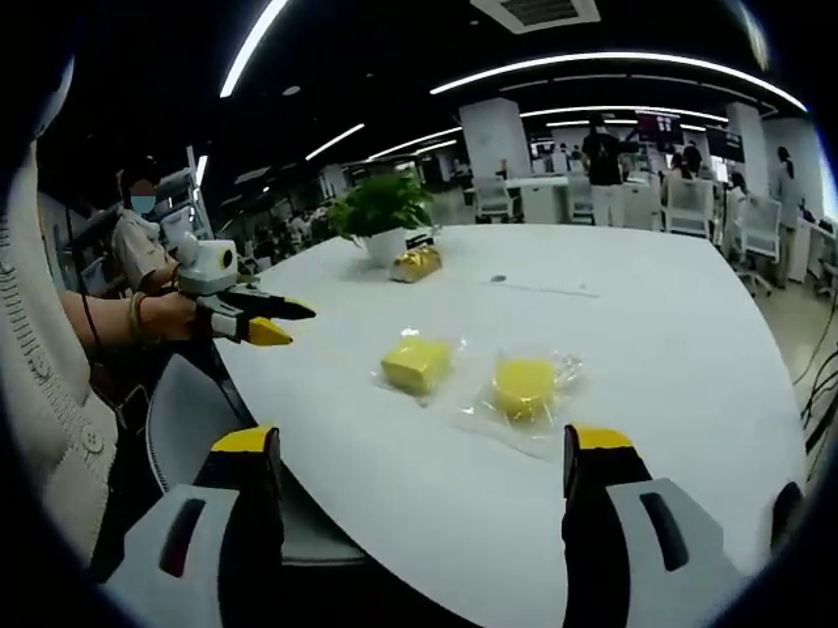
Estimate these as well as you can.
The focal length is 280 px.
Judging by the image, how wide do you think the yellow rectangular silicone block at x=417, y=365 is? Tell me briefly.
Close to 9.7 cm.
Find the depth of the potted plant at x=382, y=206. Answer in a sentence.
I'd estimate 85.6 cm.
What's the distance to the yellow rectangular silicone block at x=417, y=365 from the camera position? Answer in a sentence.
The camera is 38.2 cm from the yellow rectangular silicone block at x=417, y=365.
Tell me the distance between the potted plant at x=382, y=206 and the yellow rectangular silicone block at x=417, y=365. Tell me briefly.
Around 64.3 cm, point to point.
